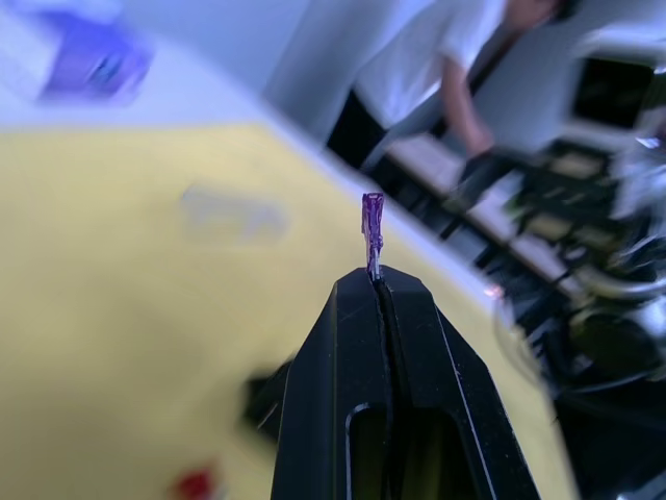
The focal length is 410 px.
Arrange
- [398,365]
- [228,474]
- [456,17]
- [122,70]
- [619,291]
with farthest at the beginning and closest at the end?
[456,17]
[122,70]
[619,291]
[228,474]
[398,365]

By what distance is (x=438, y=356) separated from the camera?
0.213ft

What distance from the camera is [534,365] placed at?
552 mm

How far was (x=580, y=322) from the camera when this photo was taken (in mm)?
379

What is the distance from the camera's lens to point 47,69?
374 mm

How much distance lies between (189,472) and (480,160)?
238mm

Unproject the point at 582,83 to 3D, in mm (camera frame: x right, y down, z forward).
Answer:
(138, -91, 222)

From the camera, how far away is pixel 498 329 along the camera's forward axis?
587mm

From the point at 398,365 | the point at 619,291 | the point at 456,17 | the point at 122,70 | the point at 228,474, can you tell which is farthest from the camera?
the point at 456,17

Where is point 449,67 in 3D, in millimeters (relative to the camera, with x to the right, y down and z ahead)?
(338, -527, 1175)

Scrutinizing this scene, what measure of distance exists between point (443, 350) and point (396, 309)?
0.011 metres

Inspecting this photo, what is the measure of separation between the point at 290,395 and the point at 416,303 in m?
0.028

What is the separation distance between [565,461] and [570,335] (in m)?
0.122

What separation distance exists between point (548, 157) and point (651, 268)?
153mm

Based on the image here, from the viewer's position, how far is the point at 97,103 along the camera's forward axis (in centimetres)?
45.7

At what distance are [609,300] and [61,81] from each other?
539 millimetres

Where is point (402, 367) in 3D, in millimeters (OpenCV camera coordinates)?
(11, 18, 63)

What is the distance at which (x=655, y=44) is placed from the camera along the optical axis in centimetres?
20.1

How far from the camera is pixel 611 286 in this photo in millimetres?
329

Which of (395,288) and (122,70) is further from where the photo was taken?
(122,70)

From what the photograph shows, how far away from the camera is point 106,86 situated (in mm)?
442

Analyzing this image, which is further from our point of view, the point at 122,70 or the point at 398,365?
the point at 122,70

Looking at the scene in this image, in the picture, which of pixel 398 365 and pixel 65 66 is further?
pixel 65 66
